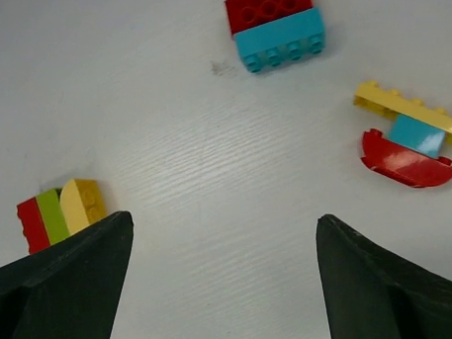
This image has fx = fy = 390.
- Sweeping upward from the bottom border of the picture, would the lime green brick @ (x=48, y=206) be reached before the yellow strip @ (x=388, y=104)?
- yes
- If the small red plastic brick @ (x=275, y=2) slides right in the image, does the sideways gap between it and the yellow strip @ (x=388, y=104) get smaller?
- yes
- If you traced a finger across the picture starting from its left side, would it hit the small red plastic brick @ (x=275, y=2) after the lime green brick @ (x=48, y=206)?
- yes
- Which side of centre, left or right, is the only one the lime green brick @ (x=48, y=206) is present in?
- left
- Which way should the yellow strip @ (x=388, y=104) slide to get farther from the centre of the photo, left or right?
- right
